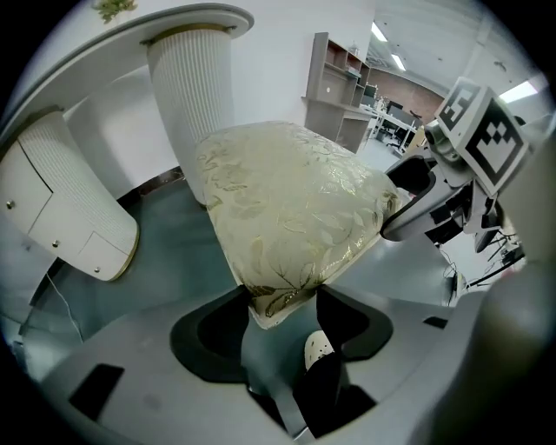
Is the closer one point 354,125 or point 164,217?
point 164,217

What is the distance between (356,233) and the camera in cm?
9.7

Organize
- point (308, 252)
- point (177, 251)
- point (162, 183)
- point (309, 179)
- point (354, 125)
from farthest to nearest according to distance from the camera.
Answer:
1. point (354, 125)
2. point (162, 183)
3. point (177, 251)
4. point (309, 179)
5. point (308, 252)

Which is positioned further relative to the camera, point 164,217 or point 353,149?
point 353,149

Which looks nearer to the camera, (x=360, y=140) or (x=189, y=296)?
(x=189, y=296)

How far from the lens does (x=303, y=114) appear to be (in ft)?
3.323

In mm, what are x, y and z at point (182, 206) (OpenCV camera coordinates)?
(-529, -81, 620)

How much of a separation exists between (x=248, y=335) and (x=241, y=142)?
50.7 cm

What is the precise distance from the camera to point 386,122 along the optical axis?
2434mm

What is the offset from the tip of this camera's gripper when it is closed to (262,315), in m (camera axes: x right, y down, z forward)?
(-0.019, 0.008, -0.036)

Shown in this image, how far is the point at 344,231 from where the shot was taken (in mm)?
96

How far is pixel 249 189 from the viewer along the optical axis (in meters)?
0.109

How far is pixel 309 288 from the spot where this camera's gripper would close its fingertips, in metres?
0.034

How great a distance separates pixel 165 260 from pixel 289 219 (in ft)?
2.081

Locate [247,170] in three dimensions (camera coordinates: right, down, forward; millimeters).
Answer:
(-31, -49, 120)

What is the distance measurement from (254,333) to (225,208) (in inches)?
17.47

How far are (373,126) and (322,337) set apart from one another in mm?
1960

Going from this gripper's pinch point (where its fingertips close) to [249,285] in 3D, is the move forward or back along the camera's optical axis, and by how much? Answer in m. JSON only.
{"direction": "back", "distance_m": 0.033}

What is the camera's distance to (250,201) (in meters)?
0.104

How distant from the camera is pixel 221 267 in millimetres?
462

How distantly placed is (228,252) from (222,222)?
2.4 cm

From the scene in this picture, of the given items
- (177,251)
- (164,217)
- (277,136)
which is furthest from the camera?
(164,217)

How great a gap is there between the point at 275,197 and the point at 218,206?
0.161 feet

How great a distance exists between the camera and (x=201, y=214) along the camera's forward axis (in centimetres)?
59.9

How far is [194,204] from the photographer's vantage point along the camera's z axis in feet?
2.077

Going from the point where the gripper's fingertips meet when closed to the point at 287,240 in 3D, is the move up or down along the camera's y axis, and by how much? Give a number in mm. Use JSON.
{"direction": "up", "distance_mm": 40}

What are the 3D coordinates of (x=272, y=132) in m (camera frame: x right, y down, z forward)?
(-0.010, -0.120, 0.157)
